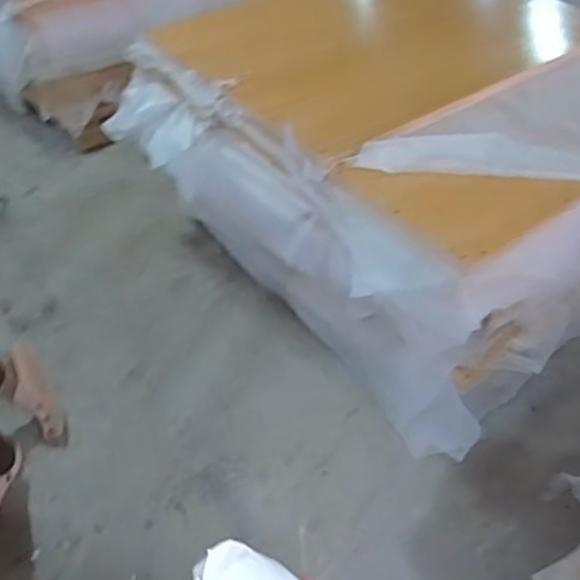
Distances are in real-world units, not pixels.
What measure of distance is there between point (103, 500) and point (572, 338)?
128.5 cm

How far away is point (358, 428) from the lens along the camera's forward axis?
1693mm

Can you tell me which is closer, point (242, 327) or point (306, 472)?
point (306, 472)

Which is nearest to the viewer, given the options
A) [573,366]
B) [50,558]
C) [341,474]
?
[50,558]

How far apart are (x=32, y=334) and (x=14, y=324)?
0.183 ft

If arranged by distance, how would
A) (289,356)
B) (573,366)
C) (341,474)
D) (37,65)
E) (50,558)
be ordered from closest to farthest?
(50,558) → (341,474) → (573,366) → (289,356) → (37,65)

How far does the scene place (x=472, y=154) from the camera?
4.884 feet

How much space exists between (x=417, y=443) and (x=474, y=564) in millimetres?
312

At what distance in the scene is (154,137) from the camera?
5.958 ft

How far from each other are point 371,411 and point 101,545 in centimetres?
71.4

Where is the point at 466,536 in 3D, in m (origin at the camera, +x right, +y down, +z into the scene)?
(0.403, 0.560, 1.471)

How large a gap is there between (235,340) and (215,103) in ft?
2.29

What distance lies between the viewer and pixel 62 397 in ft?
5.69

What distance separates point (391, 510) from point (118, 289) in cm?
106.5

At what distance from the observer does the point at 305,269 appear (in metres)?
1.51

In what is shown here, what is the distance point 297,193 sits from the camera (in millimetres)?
1472

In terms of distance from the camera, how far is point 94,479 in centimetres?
159.2

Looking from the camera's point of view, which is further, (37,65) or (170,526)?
(37,65)

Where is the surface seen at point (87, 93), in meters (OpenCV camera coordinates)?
(-0.721, -0.703, 2.407)

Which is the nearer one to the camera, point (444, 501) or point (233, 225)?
point (444, 501)

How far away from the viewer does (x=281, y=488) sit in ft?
5.15

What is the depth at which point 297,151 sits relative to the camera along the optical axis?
142.4 cm

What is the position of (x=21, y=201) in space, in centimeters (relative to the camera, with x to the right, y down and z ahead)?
(-92.9, -30.6, 235.5)
